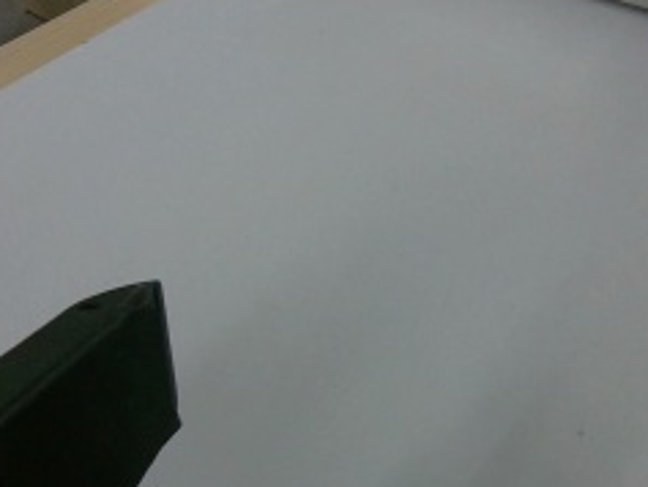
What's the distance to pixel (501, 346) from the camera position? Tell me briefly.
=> Somewhere near 7.8 inches.
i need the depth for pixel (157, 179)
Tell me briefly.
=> 11.4 inches or so.
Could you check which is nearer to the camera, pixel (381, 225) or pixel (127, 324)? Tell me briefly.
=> Pixel (127, 324) is nearer the lens.
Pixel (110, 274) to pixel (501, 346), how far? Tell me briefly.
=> 6.2 inches or so.
